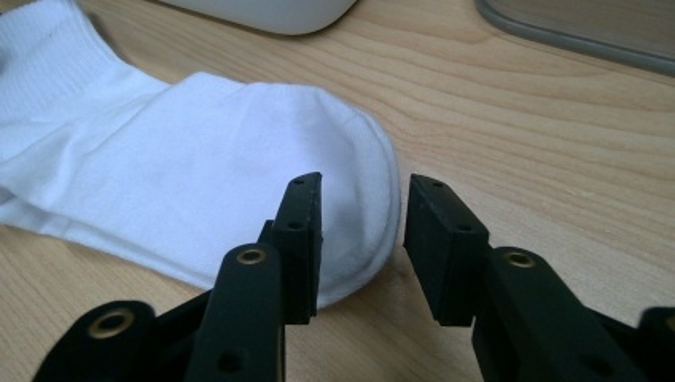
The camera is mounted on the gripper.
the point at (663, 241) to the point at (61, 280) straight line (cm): 21.4
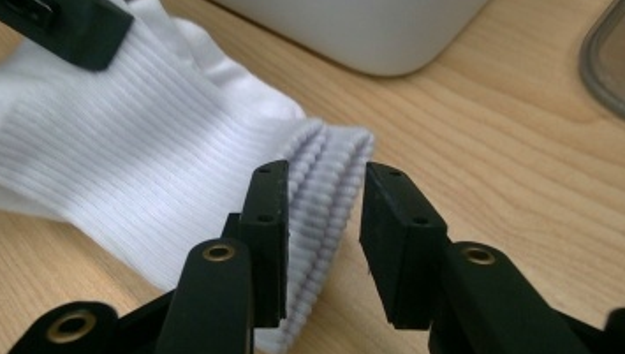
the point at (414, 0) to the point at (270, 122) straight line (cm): 7.2
